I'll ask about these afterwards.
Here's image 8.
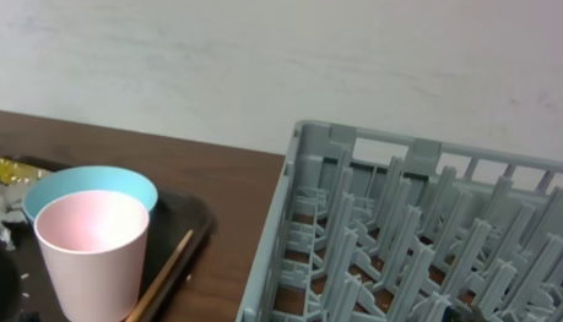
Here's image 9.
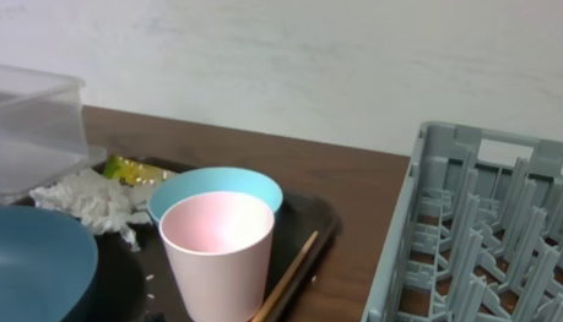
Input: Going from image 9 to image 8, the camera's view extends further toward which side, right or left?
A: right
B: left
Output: A
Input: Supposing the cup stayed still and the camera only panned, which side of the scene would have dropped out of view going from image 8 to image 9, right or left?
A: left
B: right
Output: B
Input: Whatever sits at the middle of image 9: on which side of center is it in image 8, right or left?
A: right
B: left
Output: B
